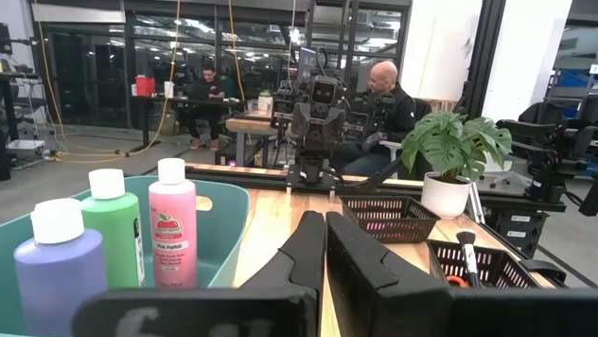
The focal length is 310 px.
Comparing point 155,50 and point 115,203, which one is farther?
point 155,50

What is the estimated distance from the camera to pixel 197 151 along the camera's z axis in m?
4.051

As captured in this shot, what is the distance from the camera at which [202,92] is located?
3859 millimetres

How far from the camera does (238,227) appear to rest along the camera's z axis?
40.3 cm

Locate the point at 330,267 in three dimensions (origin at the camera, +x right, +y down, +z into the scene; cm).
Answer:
(1.0, 3.0, 9.2)

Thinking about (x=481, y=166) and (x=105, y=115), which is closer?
(x=481, y=166)

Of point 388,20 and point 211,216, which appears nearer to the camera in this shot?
point 211,216

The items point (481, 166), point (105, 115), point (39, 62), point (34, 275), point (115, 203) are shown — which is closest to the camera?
point (34, 275)

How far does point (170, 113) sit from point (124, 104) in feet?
2.462

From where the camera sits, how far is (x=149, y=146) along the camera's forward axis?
4.256 m

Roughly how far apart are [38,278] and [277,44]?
435.8cm

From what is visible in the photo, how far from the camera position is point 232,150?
2.624 metres

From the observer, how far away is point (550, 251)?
2322mm

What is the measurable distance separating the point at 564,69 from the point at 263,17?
12.550ft

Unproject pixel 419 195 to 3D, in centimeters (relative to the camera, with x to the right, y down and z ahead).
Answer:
(30.3, 6.8, 76.6)

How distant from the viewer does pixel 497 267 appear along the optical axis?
0.427 metres

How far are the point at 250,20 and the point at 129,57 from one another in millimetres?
1770

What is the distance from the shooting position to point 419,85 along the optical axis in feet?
12.659

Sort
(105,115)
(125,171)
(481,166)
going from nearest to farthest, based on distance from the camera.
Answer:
(481,166) → (125,171) → (105,115)

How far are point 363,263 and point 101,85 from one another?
5.351 m

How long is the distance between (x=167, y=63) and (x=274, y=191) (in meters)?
4.159

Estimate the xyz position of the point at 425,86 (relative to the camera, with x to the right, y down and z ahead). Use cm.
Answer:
(159.4, -103.2, 385.6)

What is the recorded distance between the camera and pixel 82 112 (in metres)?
4.512
